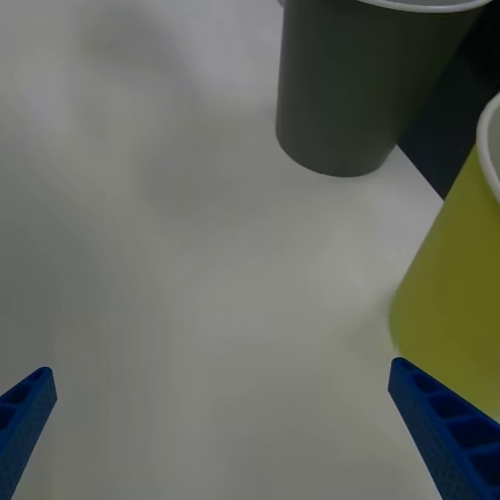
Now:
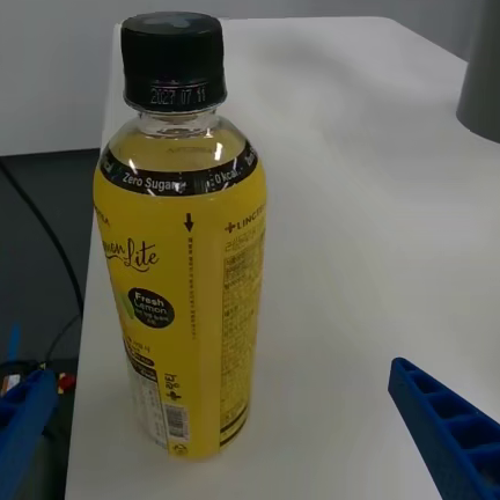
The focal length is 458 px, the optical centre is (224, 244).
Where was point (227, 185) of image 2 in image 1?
out of view
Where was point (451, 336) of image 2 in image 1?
[220, 437]
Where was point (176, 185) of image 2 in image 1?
out of view
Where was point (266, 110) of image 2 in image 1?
[83, 145]
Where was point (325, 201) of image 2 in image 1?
[131, 285]
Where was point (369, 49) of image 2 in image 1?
[203, 14]
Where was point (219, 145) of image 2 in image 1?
out of view
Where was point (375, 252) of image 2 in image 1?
[170, 348]
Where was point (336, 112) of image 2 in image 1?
[155, 138]
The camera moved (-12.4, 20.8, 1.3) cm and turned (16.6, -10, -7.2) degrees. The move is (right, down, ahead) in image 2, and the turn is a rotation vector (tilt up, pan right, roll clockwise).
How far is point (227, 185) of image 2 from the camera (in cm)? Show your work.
Same point in image 1: out of view, so can't triangulate
Depth: about 14.5 cm
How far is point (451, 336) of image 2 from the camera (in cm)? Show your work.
Same point in image 1: (220, 437)
Lens distortion: small
Without the rotation = (220, 437) rotated by (-16.6, 10, 7.2) degrees = (269, 627)
Shift in y = 627 - 336 = 291 px
Pixels from centre = 627 - 244 = 383 px
Depth = (focal length * move down - pixels from centre * move ahead) / shift = (458 * 20.8 - 383 * 1.3) / 291 = (9526.4 - 497.9) / 291 = 9028.5 / 291 = 31.0 cm
